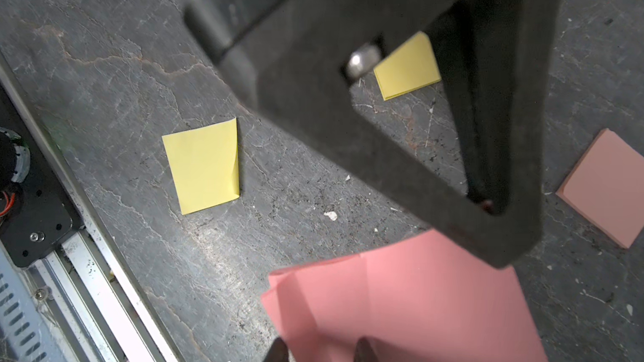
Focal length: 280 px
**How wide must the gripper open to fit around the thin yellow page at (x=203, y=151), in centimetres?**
7

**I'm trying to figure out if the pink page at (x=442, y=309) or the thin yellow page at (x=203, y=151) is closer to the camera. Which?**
pink page

